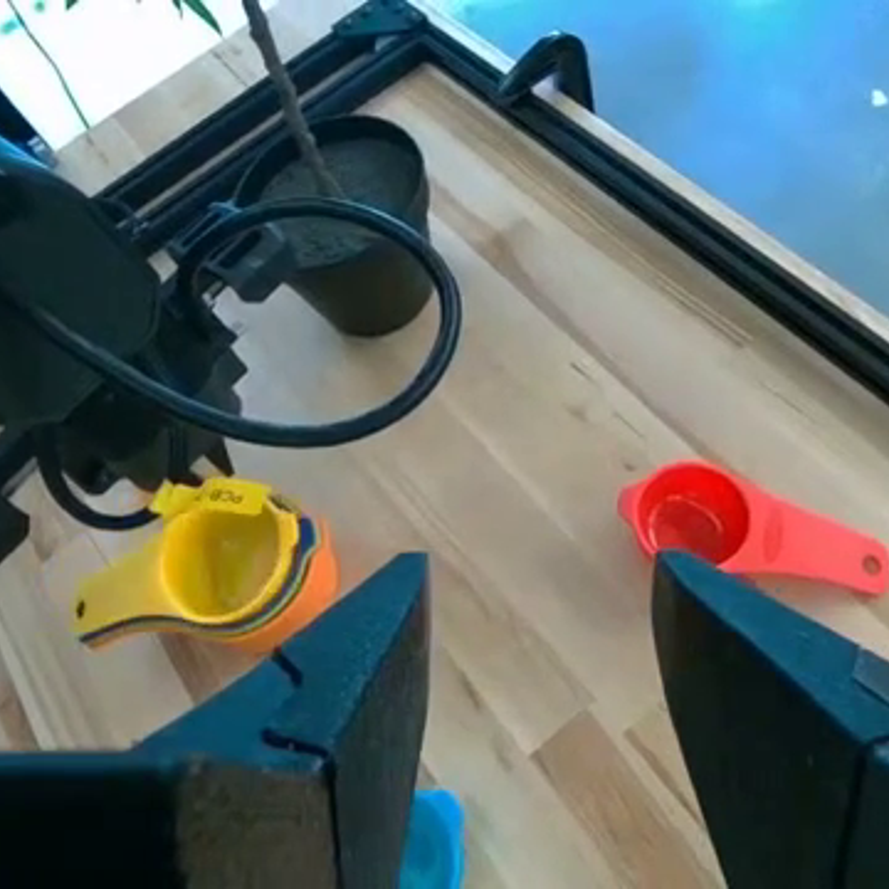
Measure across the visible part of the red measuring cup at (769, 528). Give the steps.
Actual size ≈ 13.6 cm
Opposite edges: (621, 496), (887, 555)
Size in pixels = √((887 - 621)² + (555 - 496)²) = 272 px
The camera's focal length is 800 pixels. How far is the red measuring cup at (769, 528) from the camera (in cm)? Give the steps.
Distance = focal length · actual size / size in pixels = 800 · 13.6 / 272 = 40.0 cm
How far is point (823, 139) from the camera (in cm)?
163.6
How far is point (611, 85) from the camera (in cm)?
183.7
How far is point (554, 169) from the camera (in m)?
0.58
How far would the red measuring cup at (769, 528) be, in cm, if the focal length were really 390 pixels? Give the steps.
Distance = focal length · actual size / size in pixels = 390 · 13.6 / 272 = 19.5 cm
